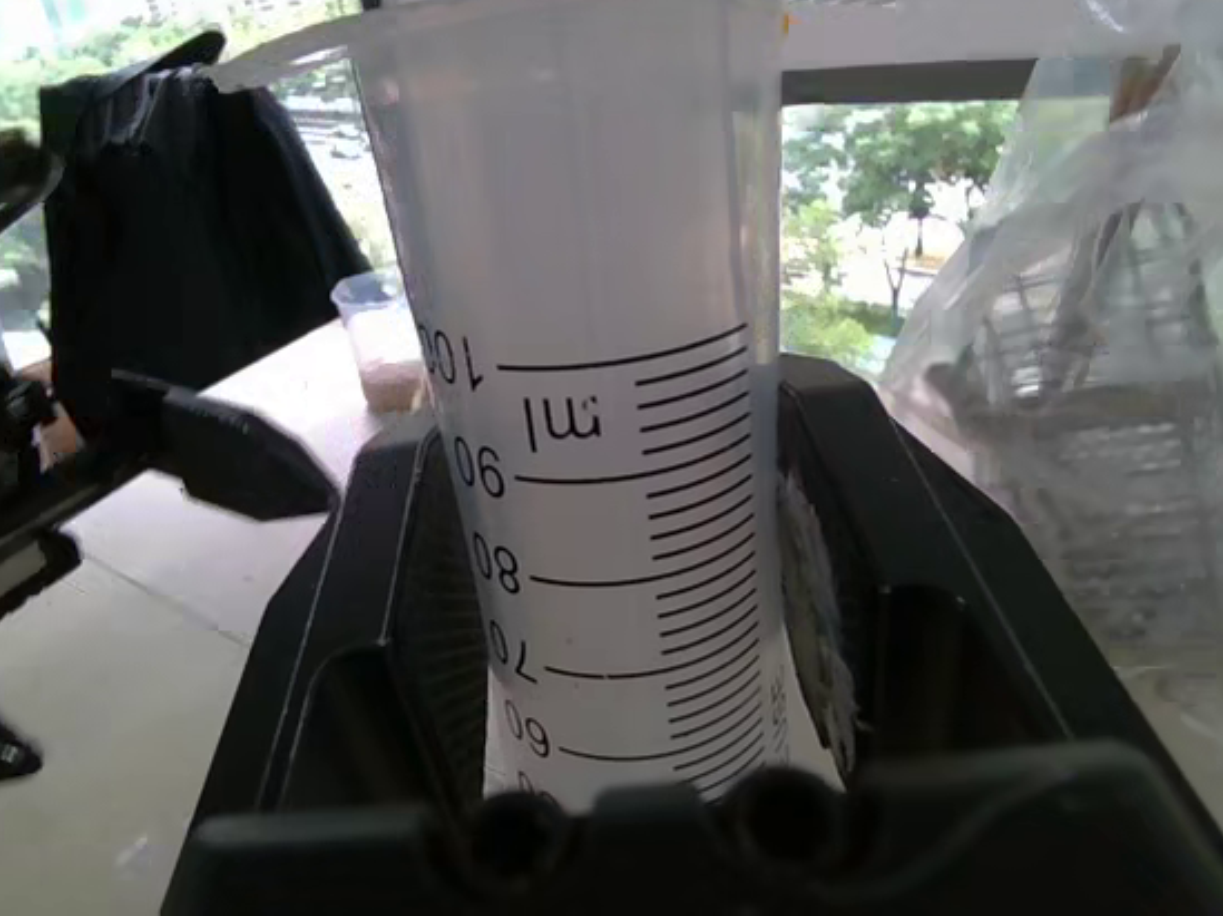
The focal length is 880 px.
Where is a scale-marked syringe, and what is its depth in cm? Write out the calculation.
Position in the image: (631, 616)
Opposite edges: (475, 567), (774, 559)
Size in pixels = sqrt((774 - 475)**2 + (567 - 559)**2) = 299 px
Actual size ~ 2.8 cm
Distance = focal length * actual size / size in pixels = 880 * 2.8 / 299 = 8.2 cm
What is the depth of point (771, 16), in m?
0.07
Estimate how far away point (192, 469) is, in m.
0.21
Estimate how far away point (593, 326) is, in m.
0.07
